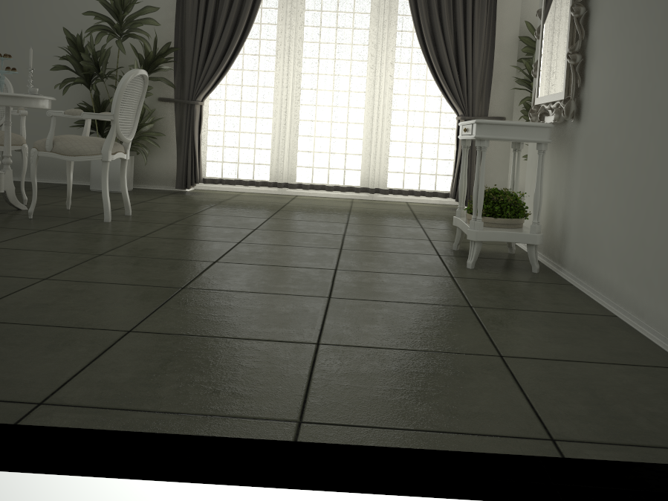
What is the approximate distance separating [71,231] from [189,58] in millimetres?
3081

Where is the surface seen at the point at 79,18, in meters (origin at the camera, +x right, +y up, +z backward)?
(-2.68, 2.43, -6.75)

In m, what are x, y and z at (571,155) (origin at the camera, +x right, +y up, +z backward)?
(1.27, 0.51, -3.46)

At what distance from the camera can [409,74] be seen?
21.8 ft

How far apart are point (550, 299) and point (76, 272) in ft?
6.93

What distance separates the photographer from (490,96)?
21.3 feet

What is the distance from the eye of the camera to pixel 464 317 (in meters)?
2.58

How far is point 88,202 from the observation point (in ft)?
18.1

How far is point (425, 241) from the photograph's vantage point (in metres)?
4.44

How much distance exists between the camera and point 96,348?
200 centimetres

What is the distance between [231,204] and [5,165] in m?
1.91

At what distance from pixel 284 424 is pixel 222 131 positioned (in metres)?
5.65

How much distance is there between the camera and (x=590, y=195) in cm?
316

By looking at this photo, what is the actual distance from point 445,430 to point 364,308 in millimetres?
1076

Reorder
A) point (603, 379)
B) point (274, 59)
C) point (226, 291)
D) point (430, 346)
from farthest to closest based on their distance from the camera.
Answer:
point (274, 59) → point (226, 291) → point (430, 346) → point (603, 379)

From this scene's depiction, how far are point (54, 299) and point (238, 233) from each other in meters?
1.87

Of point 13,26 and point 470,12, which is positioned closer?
point 470,12

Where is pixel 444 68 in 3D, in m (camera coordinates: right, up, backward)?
(1.10, 1.80, -6.37)

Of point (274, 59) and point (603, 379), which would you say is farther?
point (274, 59)

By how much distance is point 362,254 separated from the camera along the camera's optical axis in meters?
3.81

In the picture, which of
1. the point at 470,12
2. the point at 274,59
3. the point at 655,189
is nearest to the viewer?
the point at 655,189

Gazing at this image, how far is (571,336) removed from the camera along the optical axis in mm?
2395

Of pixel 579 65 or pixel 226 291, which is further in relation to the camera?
pixel 579 65
